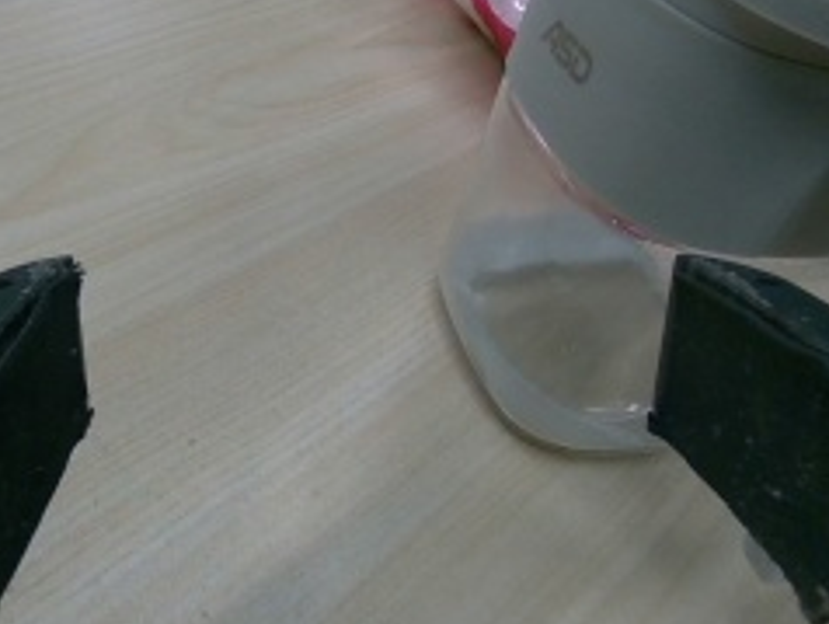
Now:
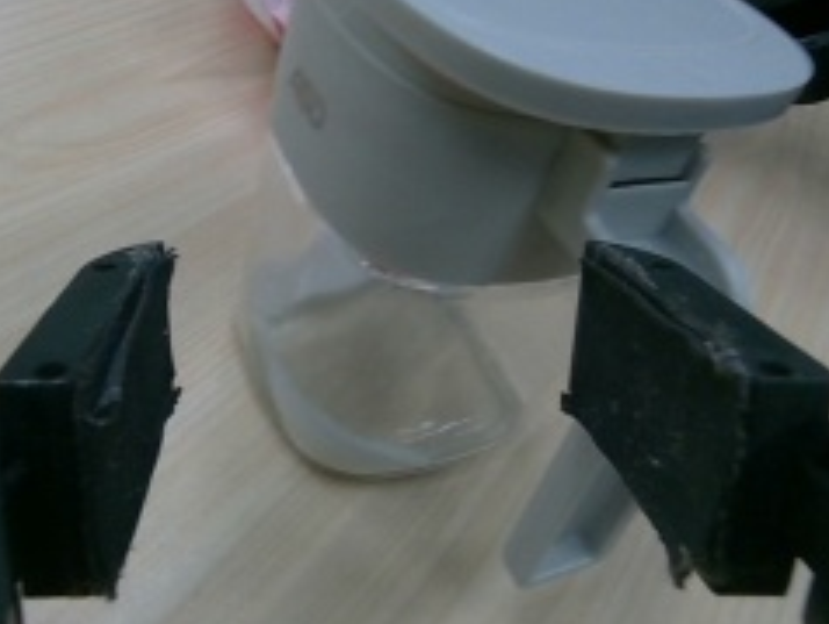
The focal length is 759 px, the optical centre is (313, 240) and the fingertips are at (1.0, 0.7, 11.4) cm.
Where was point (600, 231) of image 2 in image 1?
out of view
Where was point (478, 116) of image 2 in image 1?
[789, 68]
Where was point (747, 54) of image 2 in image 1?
out of view
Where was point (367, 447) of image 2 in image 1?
[576, 421]
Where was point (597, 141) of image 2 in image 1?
out of view
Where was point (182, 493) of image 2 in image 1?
[389, 448]
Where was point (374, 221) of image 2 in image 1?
[638, 182]
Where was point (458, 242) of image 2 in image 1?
[732, 207]
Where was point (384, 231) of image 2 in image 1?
[649, 194]
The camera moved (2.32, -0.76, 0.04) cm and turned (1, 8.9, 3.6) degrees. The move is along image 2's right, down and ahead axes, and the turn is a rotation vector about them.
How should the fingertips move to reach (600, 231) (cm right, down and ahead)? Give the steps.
Same point in image 1: out of view, so can't triangulate
Estimated depth ≈ 11.9 cm
Right of the camera = (x - centre x) · depth / focal length = (600 - 313) · 11.9 / 759 = 4.5 cm
Down from the camera = (y - centre y) · depth / focal length = (231 - 240) · 11.9 / 759 = -0.1 cm
Offset = (right, down, depth) - fingertips = (4.5, -0.1, 11.9) - (1.0, 0.7, 11.4) = (3.5, -0.8, 0.5) cm
Would the fingertips close on that exact spot? maybe
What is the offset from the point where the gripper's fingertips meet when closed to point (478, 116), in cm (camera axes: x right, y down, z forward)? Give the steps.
Same point in image 1: (789, 68)
Lens distortion: small
Corrected for the turn = (789, 68) rotated by (-1, -8.9, -3.6) degrees = (627, 71)
Disparity in x = 627 - 478 = 149 px
Pixels from centre = 627 - 313 = 314 px
Depth = (focal length · move right - pixels from centre · move ahead) / disparity = (759 · 2.32 - 314 · 0.04) / 149 = (1760.88 - 12.56) / 149 = 1748.32 / 149 = 11.7 cm
Right of the camera = (x - centre x) · depth / focal length = (478 - 313) · 11.7 / 759 = 2.5 cm
Down from the camera = (y - centre y) · depth / focal length = (116 - 240) · 11.7 / 759 = -1.9 cm
Offset = (right, down, depth) - fingertips = (2.5, -1.9, 11.7) - (1.0, 0.7, 11.4) = (1.5, -2.6, 0.3) cm
Would the fingertips close on that exact spot? no
